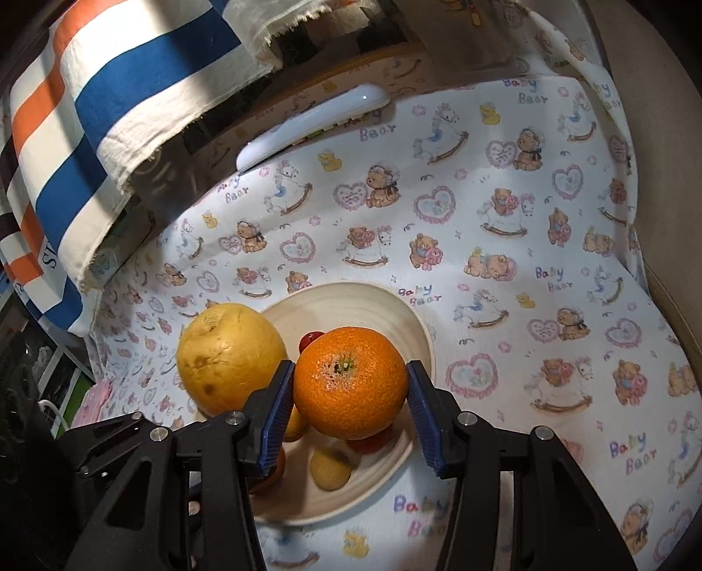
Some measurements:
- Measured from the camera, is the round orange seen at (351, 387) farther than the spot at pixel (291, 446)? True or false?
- False
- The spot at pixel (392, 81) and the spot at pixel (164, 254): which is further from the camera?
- The spot at pixel (164, 254)
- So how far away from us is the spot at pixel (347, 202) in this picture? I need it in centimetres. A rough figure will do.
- About 21 cm
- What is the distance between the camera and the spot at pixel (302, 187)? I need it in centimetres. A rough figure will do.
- About 21 cm
